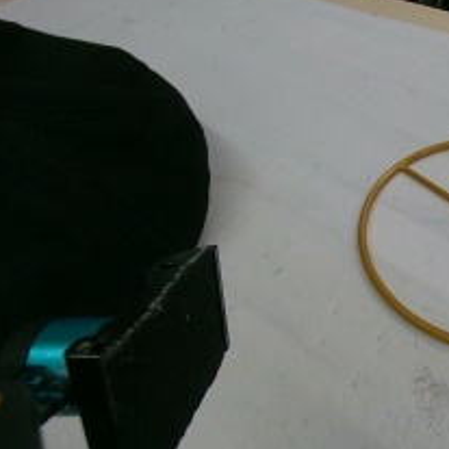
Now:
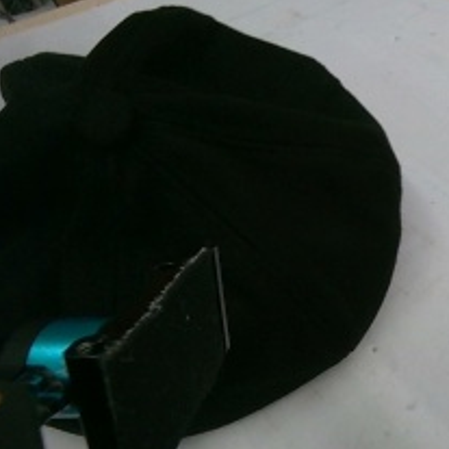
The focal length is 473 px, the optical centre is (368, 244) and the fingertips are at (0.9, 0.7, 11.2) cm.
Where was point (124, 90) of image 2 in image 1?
out of view
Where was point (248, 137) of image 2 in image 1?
[41, 109]
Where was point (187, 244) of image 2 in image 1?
out of view
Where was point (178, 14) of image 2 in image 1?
out of view
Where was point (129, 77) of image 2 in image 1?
out of view
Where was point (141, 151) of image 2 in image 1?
out of view
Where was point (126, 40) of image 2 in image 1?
out of view
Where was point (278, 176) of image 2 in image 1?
[75, 137]
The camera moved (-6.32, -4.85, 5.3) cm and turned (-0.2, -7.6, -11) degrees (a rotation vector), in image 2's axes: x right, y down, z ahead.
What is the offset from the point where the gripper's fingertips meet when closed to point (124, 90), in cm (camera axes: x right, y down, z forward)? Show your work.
In image 1: out of view, so can't triangulate
Estimated depth ≈ 17.4 cm
Right of the camera = (x - centre x) * depth / focal length = (124 - 368) * 17.4 / 473 = -9.0 cm
Down from the camera = (y - centre y) * depth / focal length = (90 - 244) * 17.4 / 473 = -5.7 cm
Offset = (right, down, depth) - fingertips = (-9.0, -5.7, 17.4) - (0.9, 0.7, 11.2) = (-9.9, -6.4, 6.2) cm
Between the fingers? no
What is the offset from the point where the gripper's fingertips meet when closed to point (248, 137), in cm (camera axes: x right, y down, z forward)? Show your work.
In image 1: (41, 109)
Lens distortion: small
Without the rotation = (41, 109) rotated by (0.2, 7.6, 11) degrees = (154, 67)
Shift in x = 154 - 248 = -94 px
Pixels from centre = 154 - 368 = -214 px
Depth = (focal length * move right - pixels from centre * move ahead) / shift = (473 * (-6.32) - (-214) * 5.3) / (-94) = (-2989.36 - (-1134.2)) / (-94) = -1855.16 / (-94) = 19.7 cm
Right of the camera = (x - centre x) * depth / focal length = (248 - 368) * 19.7 / 473 = -5.0 cm
Down from the camera = (y - centre y) * depth / focal length = (137 - 244) * 19.7 / 473 = -4.5 cm
Offset = (right, down, depth) - fingertips = (-5.0, -4.5, 19.7) - (0.9, 0.7, 11.2) = (-5.9, -5.2, 8.5) cm
Between the fingers? no
